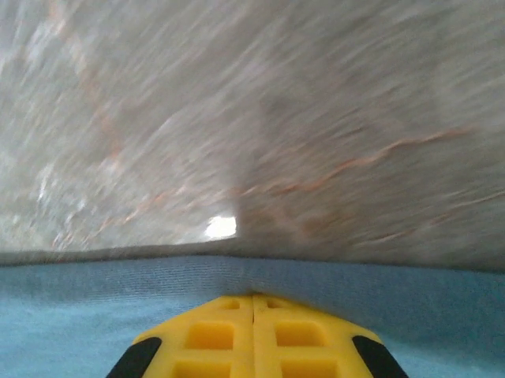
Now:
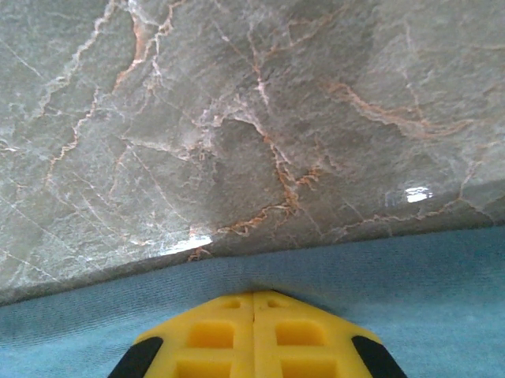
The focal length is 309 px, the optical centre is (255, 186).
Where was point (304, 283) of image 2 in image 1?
moved
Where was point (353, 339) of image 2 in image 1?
on the gripper
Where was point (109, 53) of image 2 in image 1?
out of view
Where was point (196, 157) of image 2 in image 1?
moved
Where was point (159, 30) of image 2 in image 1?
out of view
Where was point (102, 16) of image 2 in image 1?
out of view
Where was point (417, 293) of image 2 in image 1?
moved
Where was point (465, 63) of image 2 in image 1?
out of view
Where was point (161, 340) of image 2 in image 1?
on the gripper
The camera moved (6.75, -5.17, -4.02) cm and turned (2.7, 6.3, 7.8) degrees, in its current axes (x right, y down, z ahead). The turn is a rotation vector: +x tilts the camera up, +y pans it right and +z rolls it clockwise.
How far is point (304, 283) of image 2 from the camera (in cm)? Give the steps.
In image 1: it moved, so can't triangulate
Estimated depth ≈ 7.9 cm
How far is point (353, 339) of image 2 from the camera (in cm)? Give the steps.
In image 1: it moves with the camera, so can't triangulate
Estimated depth ≈ 6.2 cm
